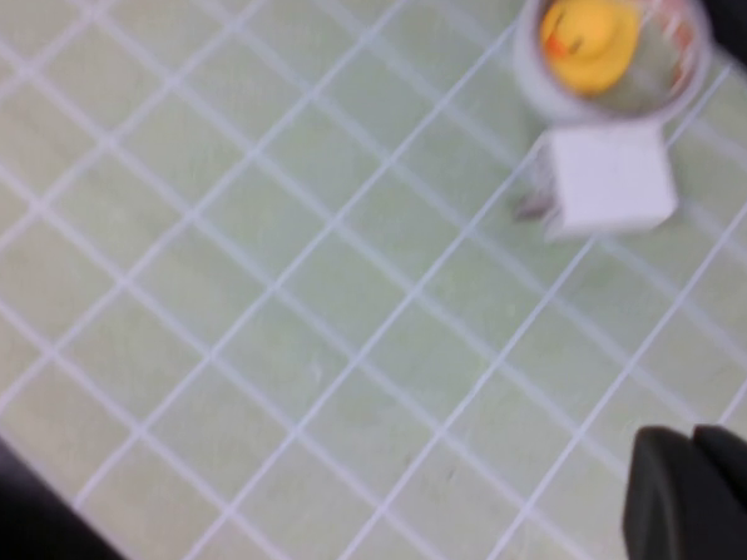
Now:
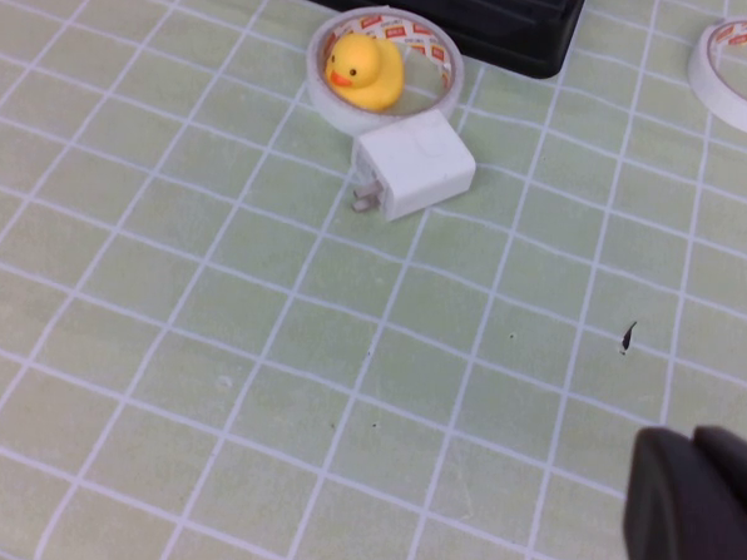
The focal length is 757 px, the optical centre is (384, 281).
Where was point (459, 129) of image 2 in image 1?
[670, 142]
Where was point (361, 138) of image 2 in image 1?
[553, 134]
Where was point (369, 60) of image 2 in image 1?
[600, 33]
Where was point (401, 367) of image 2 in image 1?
[501, 418]
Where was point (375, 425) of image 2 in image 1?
[452, 473]
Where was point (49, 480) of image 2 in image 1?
[111, 421]
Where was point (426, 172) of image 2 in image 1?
[615, 207]
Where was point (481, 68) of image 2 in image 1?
[727, 66]
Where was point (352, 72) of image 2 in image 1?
[576, 43]
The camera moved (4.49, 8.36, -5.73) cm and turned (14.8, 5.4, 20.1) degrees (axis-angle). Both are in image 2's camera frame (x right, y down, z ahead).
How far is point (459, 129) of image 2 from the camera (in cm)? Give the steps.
Same point in image 1: (670, 142)
Lens distortion: small
Corrected for the turn = (670, 142) rotated by (-14.8, -5.4, -20.1) degrees = (557, 264)
Disparity in y = 264 - 129 = 135 px
Pixels from centre = 264 - 281 = -17 px
Depth = (focal length * move down - pixels from centre * move ahead) / disparity = (757 * 8.36 - (-17) * (-5.73)) / 135 = (6328.52 - 97.41) / 135 = 6231.11 / 135 = 46.2 cm
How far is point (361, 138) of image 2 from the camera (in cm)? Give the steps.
Same point in image 1: (553, 134)
Lens distortion: small
Corrected for the turn = (553, 134) rotated by (-14.8, -5.4, -20.1) degrees = (452, 293)
Disparity in y = 293 - 138 = 155 px
Pixels from centre = 293 - 281 = 12 px
Depth = (focal length * move down - pixels from centre * move ahead) / disparity = (757 * 8.36 - 12 * (-5.73)) / 155 = (6328.52 - (-68.76)) / 155 = 6397.28 / 155 = 41.3 cm
